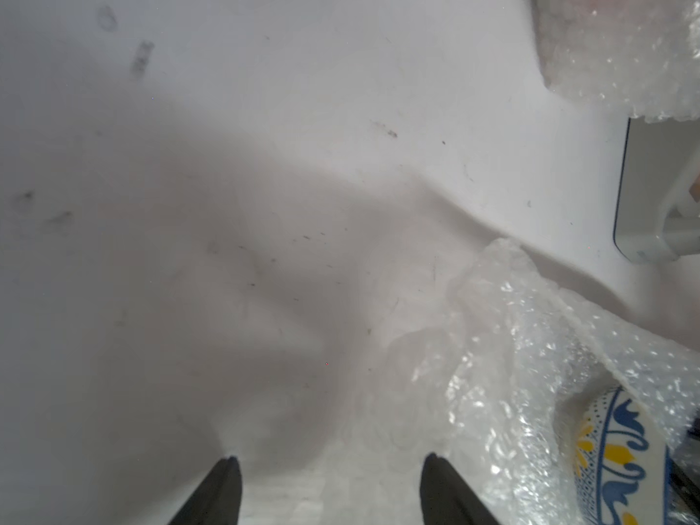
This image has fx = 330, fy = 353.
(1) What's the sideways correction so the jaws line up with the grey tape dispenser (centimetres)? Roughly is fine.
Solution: 22 cm right
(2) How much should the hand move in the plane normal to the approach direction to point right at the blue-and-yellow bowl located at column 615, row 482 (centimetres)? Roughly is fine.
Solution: 14 cm right, then 7 cm down
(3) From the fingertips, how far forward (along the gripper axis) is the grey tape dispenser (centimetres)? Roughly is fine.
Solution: 17 cm
